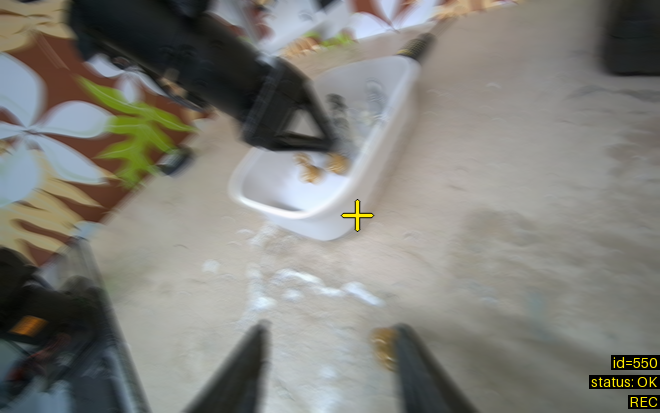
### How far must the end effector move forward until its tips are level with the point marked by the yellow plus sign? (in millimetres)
The approach-axis offset between the TCP and the point marked by the yellow plus sign is 140 millimeters.

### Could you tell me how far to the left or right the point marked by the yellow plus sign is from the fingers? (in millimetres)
The left-right offset of the point marked by the yellow plus sign with respect to the end effector is 27 millimeters right.

